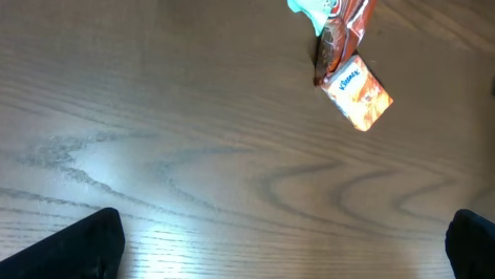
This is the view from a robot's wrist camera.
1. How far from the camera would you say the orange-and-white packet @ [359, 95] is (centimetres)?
Depth: 37.5 centimetres.
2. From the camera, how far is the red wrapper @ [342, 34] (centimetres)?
About 36.3 centimetres from the camera.
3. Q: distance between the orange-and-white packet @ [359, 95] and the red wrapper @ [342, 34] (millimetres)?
approx 70 millimetres
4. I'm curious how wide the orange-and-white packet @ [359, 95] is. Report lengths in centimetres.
Best guess: 5.2 centimetres.
